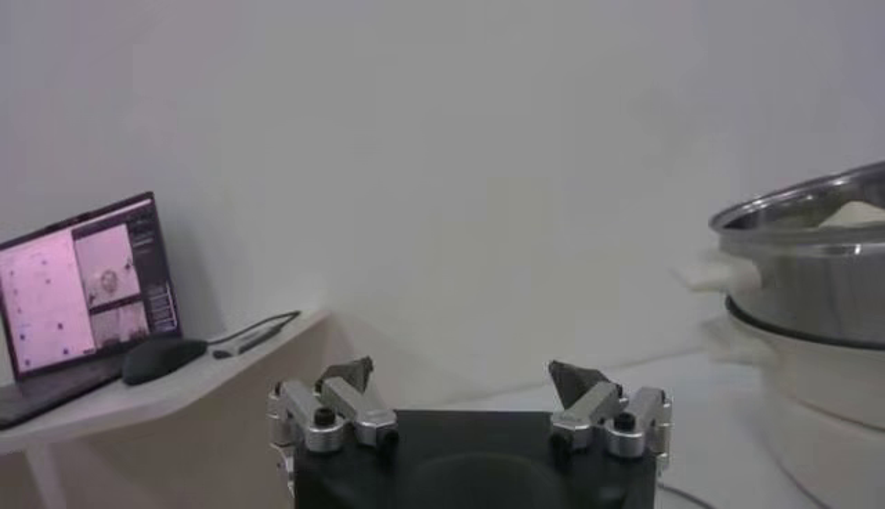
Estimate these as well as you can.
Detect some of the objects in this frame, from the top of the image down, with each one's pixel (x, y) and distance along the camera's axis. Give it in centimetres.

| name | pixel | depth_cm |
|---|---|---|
| white electric steamer pot | [799, 269] | 29.2 |
| laptop | [79, 292] | 76.6 |
| black computer mouse | [154, 358] | 53.1 |

